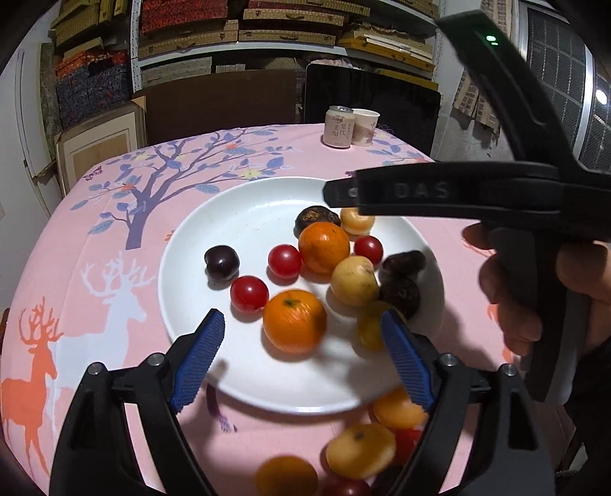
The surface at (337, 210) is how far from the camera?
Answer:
about 11.2 inches
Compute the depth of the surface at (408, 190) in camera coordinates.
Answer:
about 3.1 inches
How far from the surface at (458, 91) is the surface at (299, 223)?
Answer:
about 65.7 inches
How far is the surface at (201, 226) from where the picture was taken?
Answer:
about 9.0 inches
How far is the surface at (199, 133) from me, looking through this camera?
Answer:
about 41.7 inches
